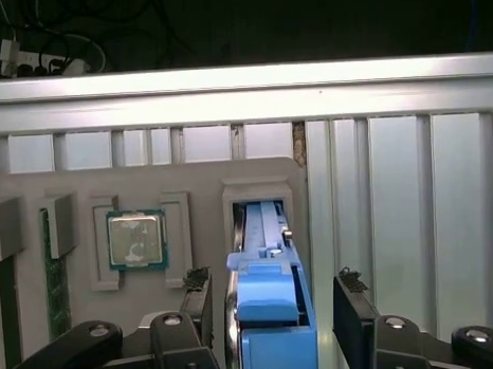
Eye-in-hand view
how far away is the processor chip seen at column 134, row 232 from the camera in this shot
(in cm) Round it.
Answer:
26 cm
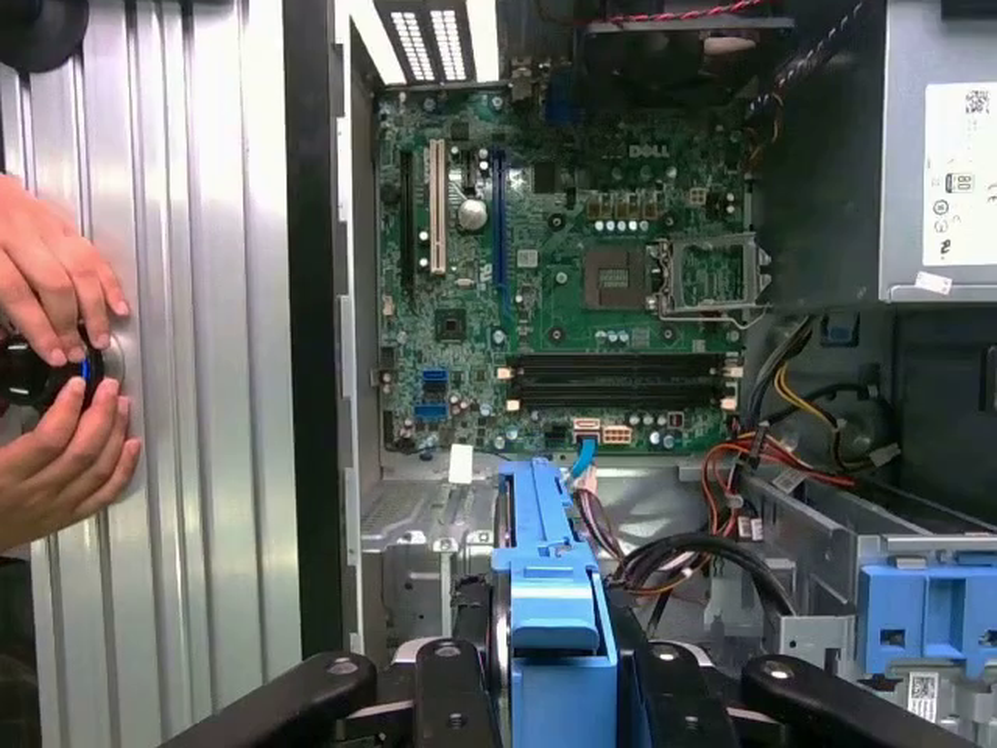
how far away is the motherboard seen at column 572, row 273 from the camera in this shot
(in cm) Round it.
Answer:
42 cm
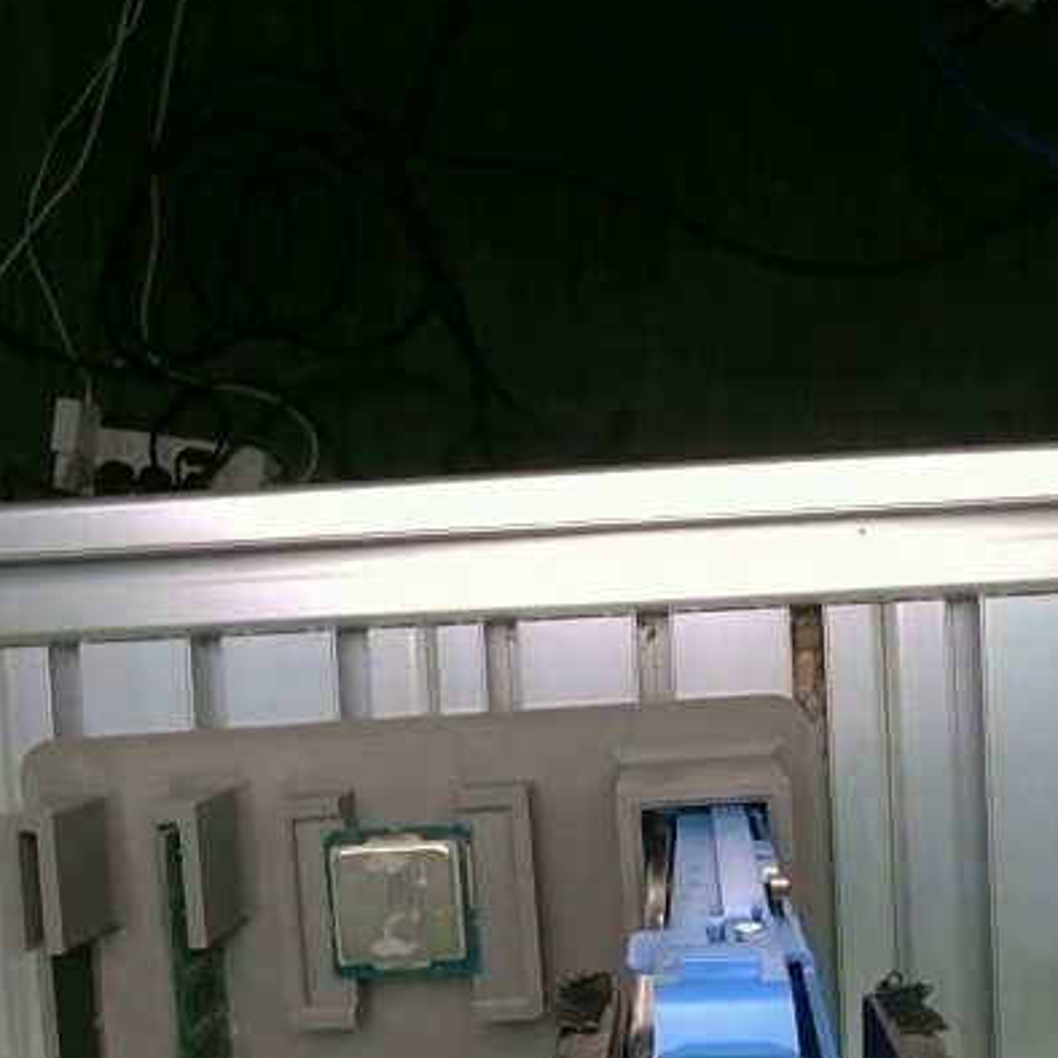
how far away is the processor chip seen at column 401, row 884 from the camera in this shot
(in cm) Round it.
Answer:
26 cm
